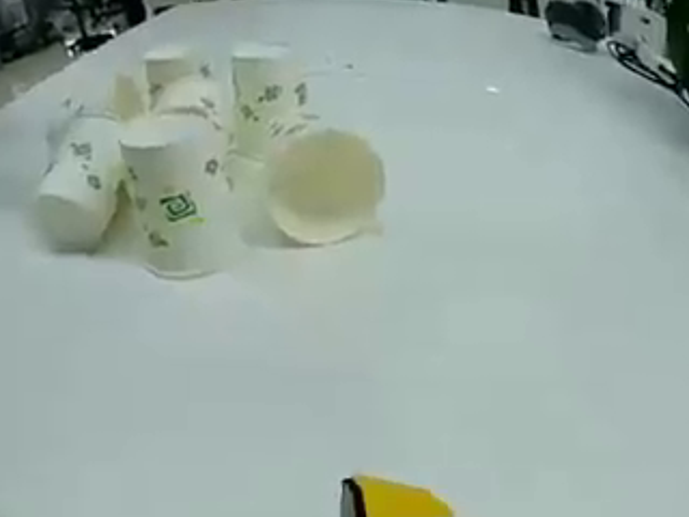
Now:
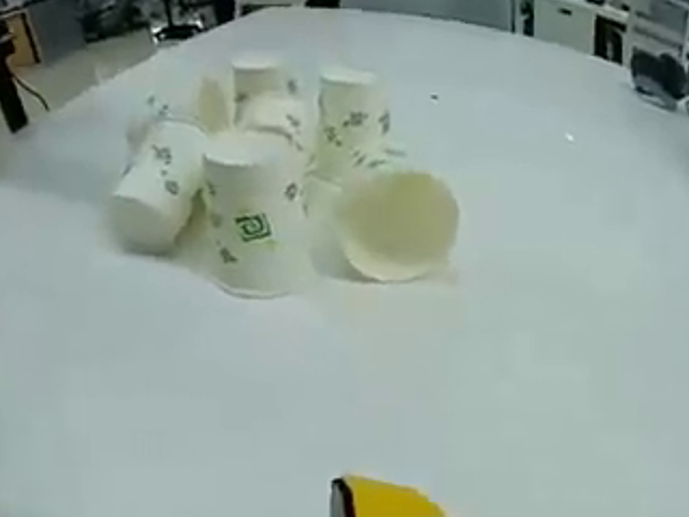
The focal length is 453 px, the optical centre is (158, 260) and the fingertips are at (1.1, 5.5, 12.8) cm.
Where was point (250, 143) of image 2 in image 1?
[165, 126]
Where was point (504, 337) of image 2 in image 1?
[445, 282]
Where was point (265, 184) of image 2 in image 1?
[185, 162]
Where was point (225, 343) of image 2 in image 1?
[164, 325]
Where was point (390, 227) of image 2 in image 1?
[317, 192]
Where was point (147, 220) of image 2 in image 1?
[74, 217]
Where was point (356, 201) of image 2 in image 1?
[280, 173]
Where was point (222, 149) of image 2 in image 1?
[138, 134]
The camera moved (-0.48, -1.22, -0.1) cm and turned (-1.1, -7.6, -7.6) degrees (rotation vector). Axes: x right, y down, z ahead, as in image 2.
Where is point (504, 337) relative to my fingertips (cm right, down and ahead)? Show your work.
Match in image 1: (445, 282)
Lens distortion: too large to triangulate
Depth: about 19.5 cm
Right of the camera: about 19.3 cm
Down from the camera: about 4.3 cm
Offset = (right, down, depth) - fingertips = (19.3, 4.3, 19.5) - (1.1, 5.5, 12.8) = (18.2, -1.2, 6.7) cm
Between the fingers? no
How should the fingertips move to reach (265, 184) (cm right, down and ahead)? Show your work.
Match in image 1: (185, 162)
Lens distortion: small
Corrected for the turn = (185, 162) rotated by (1.1, 7.6, 7.6) degrees = (260, 160)
Parallax in y = 160 - 184 = -24 px
Pixels from centre = 160 - 260 = -100 px
Depth = (focal length * move down - pixels from centre * move ahead) / parallax = (453 * (-1.22) - (-100) * (-0.1)) / (-24) = (-552.66 - 10) / (-24) = -562.66 / (-24) = 23.4 cm
Right of the camera: about 5.7 cm
Down from the camera: about -4.1 cm
Offset = (right, down, depth) - fingertips = (5.7, -4.1, 23.4) - (1.1, 5.5, 12.8) = (4.6, -9.6, 10.6) cm
Between the fingers? no
